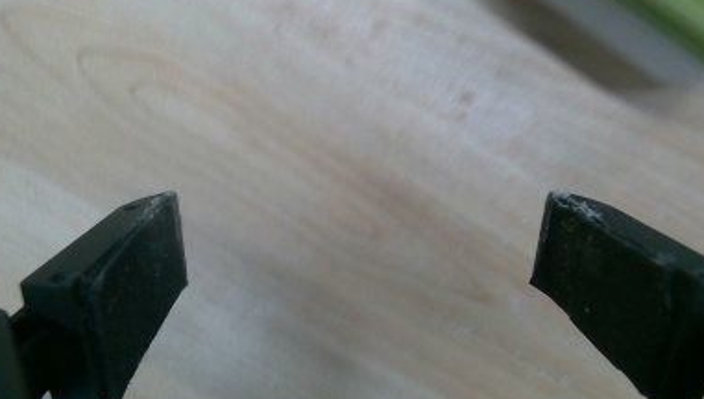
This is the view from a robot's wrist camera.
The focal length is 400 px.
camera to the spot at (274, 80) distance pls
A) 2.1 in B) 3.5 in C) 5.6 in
C

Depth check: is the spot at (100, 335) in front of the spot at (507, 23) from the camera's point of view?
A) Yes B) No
A

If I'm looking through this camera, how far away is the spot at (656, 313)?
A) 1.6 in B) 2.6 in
B

